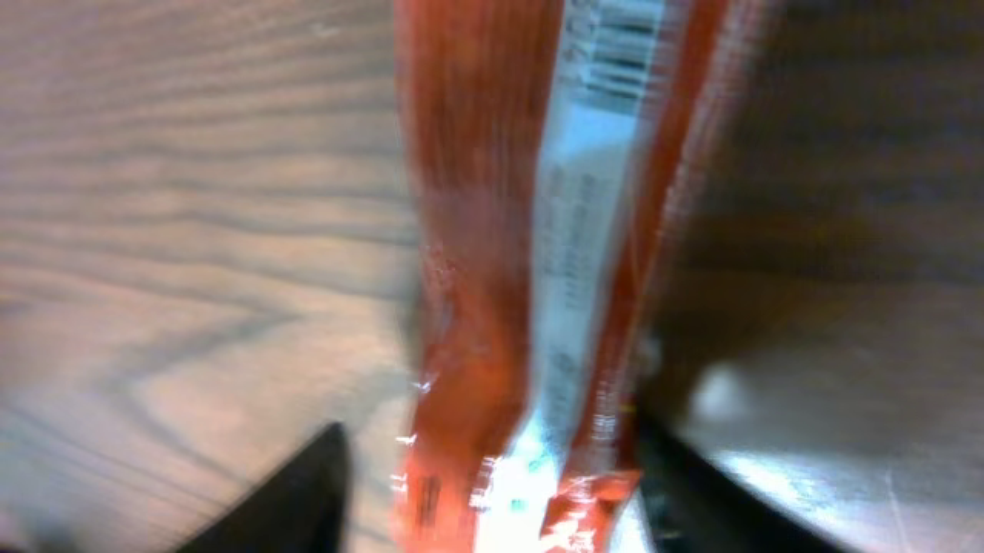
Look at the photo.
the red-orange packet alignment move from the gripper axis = Right: 1.0 cm, then up: 6.6 cm
